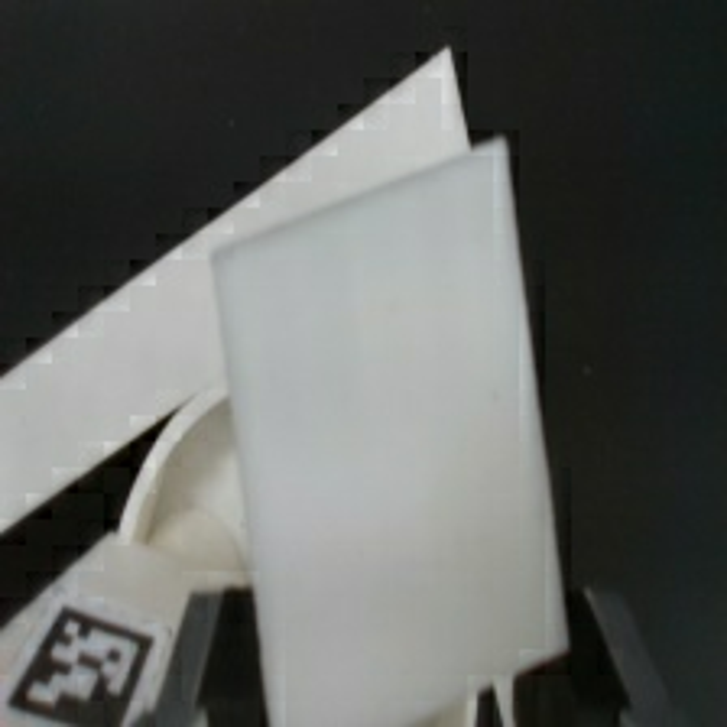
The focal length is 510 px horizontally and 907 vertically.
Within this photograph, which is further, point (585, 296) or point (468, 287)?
point (585, 296)

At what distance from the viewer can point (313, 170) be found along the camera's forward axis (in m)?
0.122

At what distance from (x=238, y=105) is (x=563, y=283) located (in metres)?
0.100

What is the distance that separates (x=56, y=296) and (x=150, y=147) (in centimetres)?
3.9

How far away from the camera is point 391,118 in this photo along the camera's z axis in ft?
0.396

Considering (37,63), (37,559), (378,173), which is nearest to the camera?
(378,173)

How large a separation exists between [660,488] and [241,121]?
0.143m

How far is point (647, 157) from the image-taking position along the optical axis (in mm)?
149

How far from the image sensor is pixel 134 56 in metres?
0.145

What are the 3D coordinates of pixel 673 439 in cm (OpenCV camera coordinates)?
(9.5, 1.4, 16.1)

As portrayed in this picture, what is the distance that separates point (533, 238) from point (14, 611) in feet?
0.591

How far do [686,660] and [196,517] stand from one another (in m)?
0.161

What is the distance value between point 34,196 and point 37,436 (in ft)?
0.145

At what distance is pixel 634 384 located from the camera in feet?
0.519

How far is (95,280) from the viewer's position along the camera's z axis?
154mm

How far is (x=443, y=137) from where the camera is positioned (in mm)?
121

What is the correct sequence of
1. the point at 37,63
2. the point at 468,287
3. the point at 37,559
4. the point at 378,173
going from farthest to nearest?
the point at 37,559
the point at 37,63
the point at 378,173
the point at 468,287

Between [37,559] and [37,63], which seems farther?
[37,559]

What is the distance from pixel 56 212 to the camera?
0.151m

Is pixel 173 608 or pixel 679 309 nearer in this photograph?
pixel 173 608

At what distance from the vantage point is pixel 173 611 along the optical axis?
5.04 inches

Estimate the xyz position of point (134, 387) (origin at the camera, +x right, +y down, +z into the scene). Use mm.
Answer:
(-59, 4, 130)

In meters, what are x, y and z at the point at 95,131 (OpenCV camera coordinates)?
(-0.078, -0.037, 0.148)
